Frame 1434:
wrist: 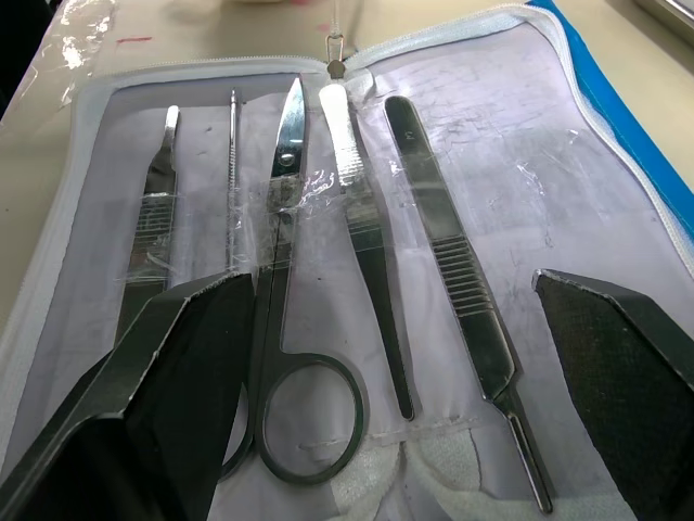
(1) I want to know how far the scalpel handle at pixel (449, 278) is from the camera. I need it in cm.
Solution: Approximately 10.6 cm
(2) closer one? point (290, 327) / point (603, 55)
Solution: Point (290, 327)
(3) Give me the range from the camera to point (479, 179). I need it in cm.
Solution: Approximately 12.3 cm
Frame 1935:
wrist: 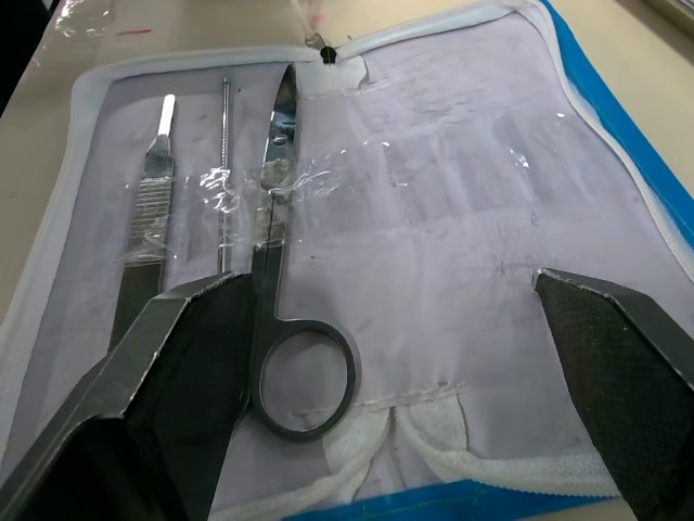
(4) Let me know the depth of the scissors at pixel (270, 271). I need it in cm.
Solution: Approximately 11.0 cm
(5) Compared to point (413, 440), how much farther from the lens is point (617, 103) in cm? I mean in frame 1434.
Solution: Approximately 5.1 cm
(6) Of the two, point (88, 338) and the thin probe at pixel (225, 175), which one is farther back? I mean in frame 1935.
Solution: The thin probe at pixel (225, 175)
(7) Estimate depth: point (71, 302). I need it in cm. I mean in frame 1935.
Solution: Approximately 11.1 cm
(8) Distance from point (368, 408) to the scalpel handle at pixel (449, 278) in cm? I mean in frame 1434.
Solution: Approximately 3.7 cm
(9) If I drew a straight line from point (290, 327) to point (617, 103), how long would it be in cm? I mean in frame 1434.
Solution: Approximately 12.6 cm
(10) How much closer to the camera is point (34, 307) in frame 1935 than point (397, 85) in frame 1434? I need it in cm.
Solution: 4.0 cm
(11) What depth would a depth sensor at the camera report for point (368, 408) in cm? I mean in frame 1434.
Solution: Approximately 9.1 cm
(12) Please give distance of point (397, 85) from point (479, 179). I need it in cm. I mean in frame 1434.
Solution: Approximately 5.3 cm
